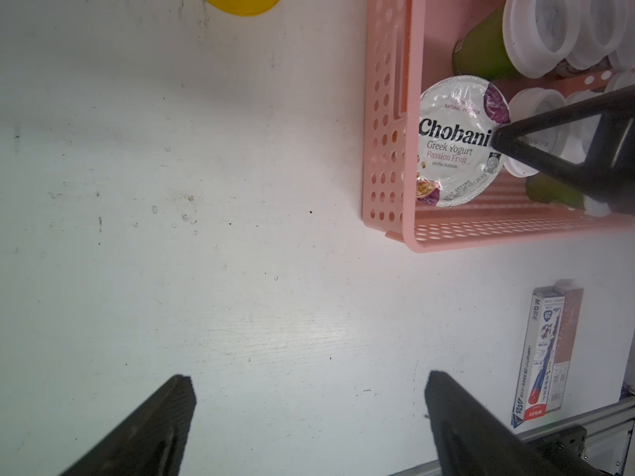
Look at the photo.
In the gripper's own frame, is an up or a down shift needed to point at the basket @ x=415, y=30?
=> up
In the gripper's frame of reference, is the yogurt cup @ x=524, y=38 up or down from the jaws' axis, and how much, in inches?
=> up 4.8 inches
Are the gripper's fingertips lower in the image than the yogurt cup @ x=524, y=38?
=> yes
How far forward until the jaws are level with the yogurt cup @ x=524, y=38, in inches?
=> 7.4 inches
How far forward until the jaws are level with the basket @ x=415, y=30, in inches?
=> 5.9 inches
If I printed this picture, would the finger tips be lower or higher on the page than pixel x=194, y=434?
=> higher
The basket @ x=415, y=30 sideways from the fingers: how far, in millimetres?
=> right 68 millimetres
